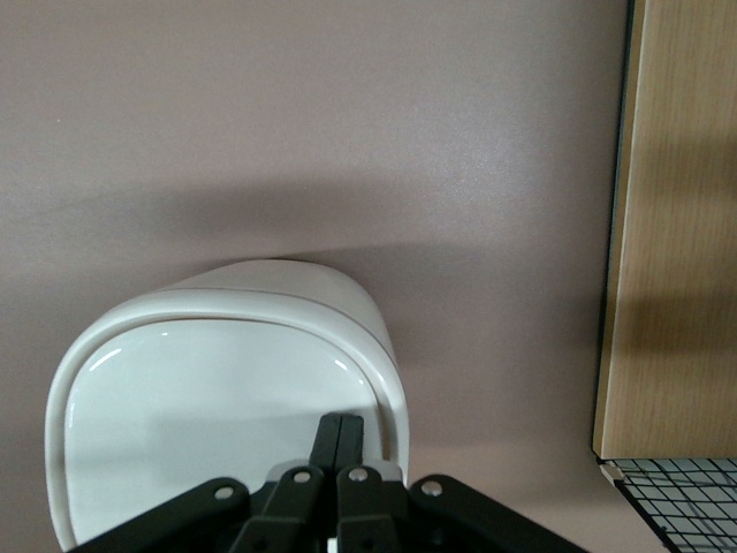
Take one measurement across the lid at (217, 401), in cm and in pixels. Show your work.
Actual size ≈ 12.5 cm
Endpoints: (47, 441), (391, 361)
Size in the image = sqrt((391 - 47)^2 + (441 - 361)^2) = 353 px
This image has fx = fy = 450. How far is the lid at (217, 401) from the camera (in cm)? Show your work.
Depth = focal length * actual size / size in the image = 450 * 12.5 / 353 = 15.9 cm
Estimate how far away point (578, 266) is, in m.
0.282
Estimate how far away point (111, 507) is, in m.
0.160
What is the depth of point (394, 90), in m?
0.263
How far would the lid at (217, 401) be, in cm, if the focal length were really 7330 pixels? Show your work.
Depth = focal length * actual size / size in the image = 7330 * 12.5 / 353 = 259.6 cm
